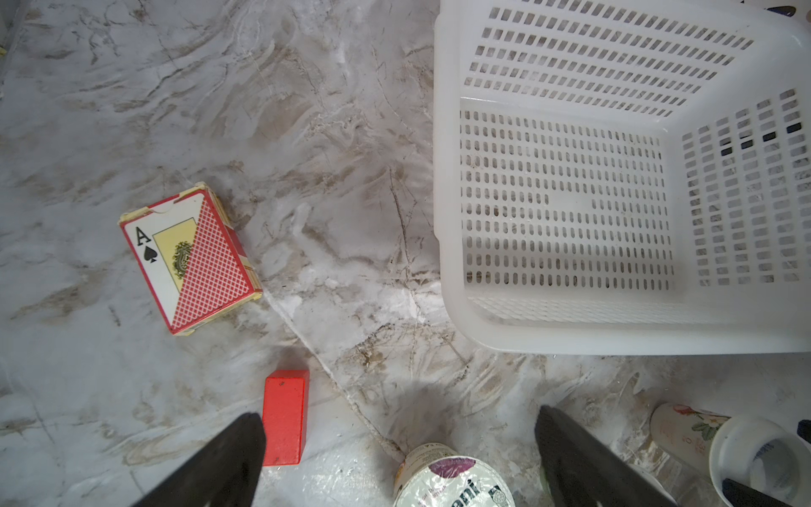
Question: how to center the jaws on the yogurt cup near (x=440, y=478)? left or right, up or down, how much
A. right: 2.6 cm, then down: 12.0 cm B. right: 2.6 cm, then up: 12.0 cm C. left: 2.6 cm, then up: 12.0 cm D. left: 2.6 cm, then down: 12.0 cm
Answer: A

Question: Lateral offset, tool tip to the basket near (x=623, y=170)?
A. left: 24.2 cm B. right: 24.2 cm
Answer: B

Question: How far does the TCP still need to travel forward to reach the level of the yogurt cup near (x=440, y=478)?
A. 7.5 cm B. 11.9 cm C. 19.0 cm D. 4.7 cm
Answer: D

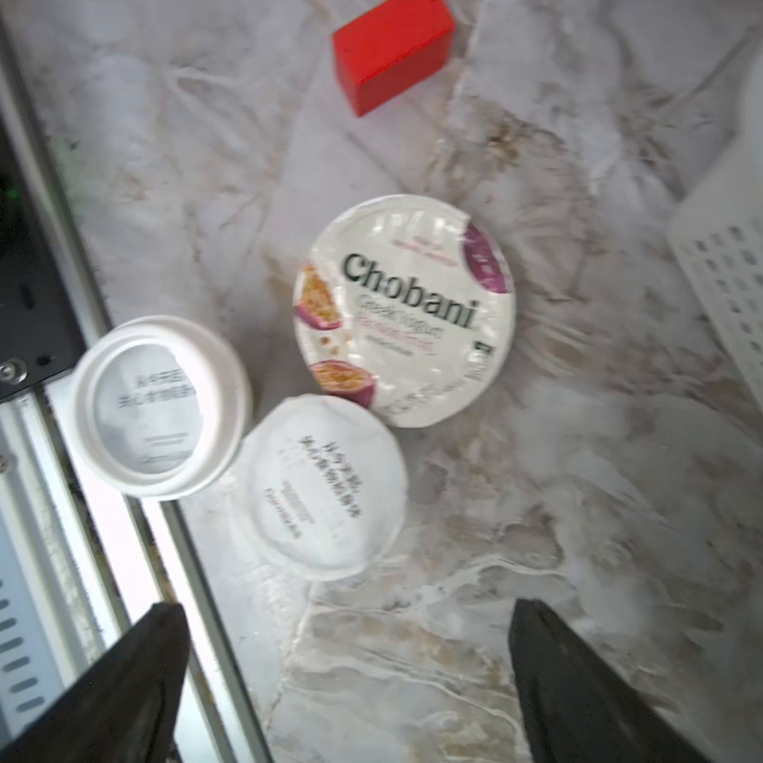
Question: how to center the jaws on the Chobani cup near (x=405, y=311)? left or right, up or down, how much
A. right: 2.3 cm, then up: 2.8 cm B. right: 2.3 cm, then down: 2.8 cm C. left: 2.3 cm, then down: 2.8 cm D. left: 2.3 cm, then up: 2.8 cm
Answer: A

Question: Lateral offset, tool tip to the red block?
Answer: right: 1.9 cm

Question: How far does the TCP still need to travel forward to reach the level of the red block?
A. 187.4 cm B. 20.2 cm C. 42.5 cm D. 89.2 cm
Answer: B

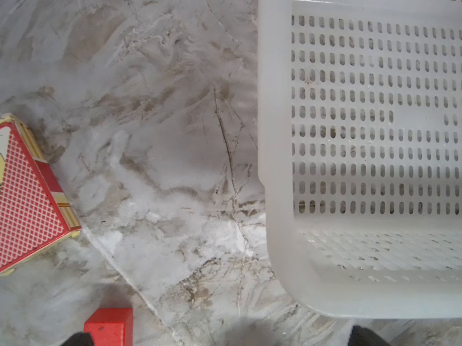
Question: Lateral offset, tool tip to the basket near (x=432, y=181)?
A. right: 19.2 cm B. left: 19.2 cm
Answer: A

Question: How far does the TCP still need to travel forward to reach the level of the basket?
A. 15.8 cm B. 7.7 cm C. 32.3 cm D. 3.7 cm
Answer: A

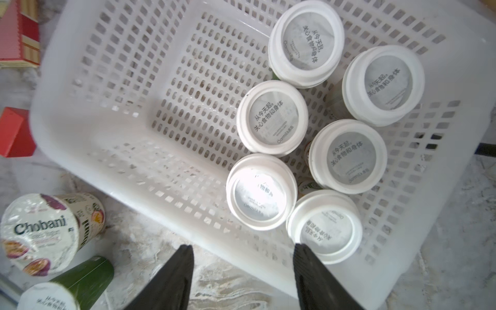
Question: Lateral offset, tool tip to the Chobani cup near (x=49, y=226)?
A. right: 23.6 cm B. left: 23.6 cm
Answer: B

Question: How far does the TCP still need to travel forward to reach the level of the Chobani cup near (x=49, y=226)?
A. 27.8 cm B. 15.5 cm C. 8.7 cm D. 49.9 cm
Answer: C

